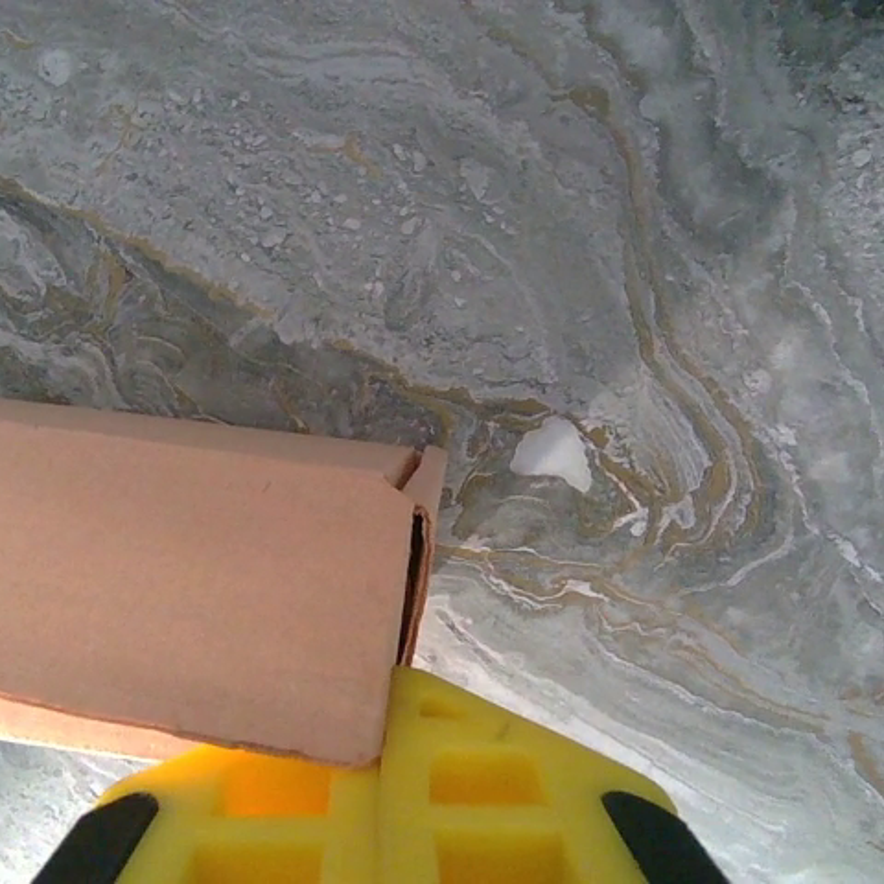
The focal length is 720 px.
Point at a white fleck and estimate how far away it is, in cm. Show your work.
Location: (549, 450)
Edges: (522, 441), (586, 459)
Size in the image = √((586 - 522)² + (459 - 441)²) = 66 px
Actual size ≈ 1.7 cm
Distance = focal length × actual size / size in the image = 720 × 1.7 / 66 = 18.5 cm
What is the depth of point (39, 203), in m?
0.21
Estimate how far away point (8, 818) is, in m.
0.23
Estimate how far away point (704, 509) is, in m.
0.19
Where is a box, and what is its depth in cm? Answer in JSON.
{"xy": [56, 575], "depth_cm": 8.4}
